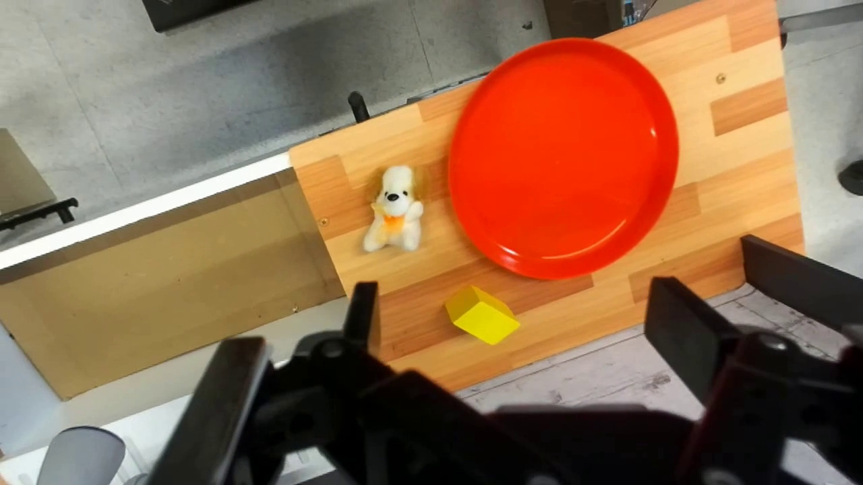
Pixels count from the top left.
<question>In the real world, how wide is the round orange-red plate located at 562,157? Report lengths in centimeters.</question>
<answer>about 16.9 centimeters</answer>
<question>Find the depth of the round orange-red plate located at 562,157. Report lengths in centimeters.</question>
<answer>about 38.8 centimeters</answer>
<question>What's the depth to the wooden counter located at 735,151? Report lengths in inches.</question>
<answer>about 15.6 inches</answer>
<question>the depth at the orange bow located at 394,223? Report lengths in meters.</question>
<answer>about 0.368 meters</answer>
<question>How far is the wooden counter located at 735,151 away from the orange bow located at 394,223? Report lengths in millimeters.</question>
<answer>about 278 millimeters</answer>
